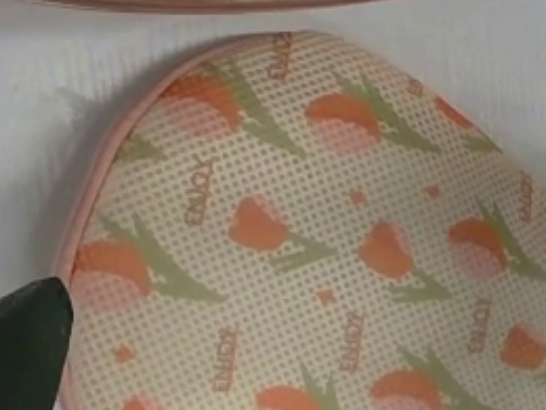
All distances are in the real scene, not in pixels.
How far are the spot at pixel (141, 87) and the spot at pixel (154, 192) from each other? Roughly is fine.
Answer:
5 centimeters.
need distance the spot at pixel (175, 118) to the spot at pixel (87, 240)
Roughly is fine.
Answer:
5 centimeters.
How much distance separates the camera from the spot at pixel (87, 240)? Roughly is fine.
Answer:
27 centimeters.
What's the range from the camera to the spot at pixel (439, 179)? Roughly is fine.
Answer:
31 centimeters.
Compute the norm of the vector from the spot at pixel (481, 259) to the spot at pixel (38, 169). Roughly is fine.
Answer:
17 centimeters.
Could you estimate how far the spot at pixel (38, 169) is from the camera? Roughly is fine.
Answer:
30 centimeters.
